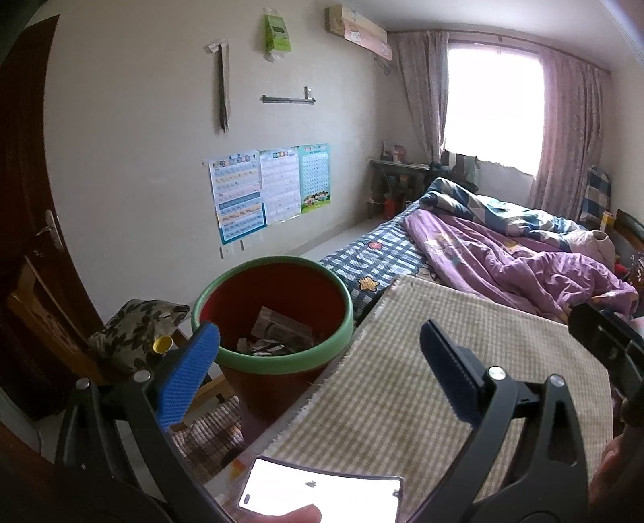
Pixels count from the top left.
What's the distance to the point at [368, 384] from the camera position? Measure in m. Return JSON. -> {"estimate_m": 0.28}
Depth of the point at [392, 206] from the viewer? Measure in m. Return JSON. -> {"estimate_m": 2.87}
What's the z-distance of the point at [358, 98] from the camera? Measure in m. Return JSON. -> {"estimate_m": 2.23}
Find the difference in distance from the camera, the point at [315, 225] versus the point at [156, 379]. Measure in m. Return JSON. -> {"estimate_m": 2.23}
